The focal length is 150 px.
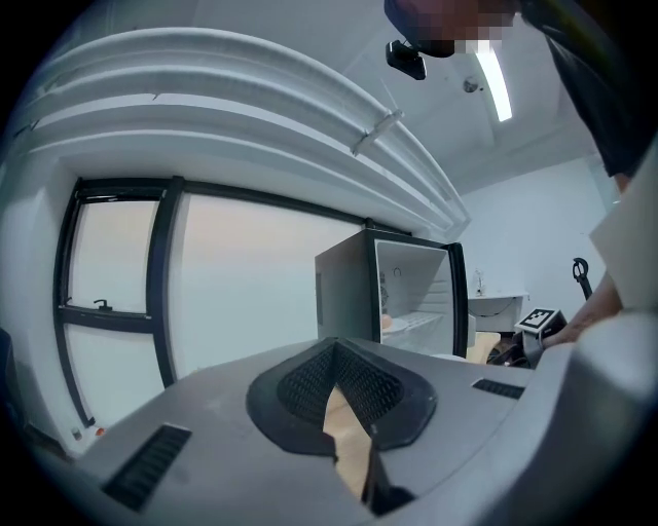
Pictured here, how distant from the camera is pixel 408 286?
64.4cm

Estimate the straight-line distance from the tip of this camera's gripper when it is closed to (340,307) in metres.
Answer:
0.320

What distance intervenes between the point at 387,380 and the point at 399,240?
0.367 meters

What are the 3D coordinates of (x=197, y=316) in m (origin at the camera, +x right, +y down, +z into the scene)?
(-0.781, 0.318, 0.721)

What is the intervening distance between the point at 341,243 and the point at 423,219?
6.502 ft

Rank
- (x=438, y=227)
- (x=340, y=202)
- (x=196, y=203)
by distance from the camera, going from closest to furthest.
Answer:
(x=196, y=203)
(x=340, y=202)
(x=438, y=227)

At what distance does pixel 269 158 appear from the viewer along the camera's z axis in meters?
0.795

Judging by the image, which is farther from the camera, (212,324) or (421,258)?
(212,324)

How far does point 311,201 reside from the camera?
1.223 meters

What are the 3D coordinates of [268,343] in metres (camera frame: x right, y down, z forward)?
(-0.403, 0.525, 0.903)

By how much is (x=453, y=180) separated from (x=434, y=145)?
1.103 metres

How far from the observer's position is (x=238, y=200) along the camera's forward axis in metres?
0.956

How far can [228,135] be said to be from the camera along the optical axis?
0.653 m

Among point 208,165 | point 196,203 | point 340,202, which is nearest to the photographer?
point 208,165

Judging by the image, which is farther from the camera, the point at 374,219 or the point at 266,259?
the point at 374,219

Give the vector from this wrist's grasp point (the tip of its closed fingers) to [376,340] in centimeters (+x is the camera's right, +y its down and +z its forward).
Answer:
(8.8, 11.0, 19.0)

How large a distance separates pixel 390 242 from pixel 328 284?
237 mm

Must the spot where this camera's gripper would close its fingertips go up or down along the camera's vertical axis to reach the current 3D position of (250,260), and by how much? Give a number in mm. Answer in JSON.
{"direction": "up", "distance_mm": 70}

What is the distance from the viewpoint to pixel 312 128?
73.2cm

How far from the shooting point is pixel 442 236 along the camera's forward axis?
2.279m

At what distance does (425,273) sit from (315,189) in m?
0.902

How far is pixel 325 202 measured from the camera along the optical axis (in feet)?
4.118

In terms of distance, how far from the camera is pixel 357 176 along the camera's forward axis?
3.899 feet

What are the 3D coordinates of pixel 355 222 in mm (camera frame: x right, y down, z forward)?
(239, -401, 1497)

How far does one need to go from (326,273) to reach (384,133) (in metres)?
0.901

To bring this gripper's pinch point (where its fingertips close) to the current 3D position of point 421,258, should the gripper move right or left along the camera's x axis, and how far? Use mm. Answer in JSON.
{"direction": "right", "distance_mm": 342}
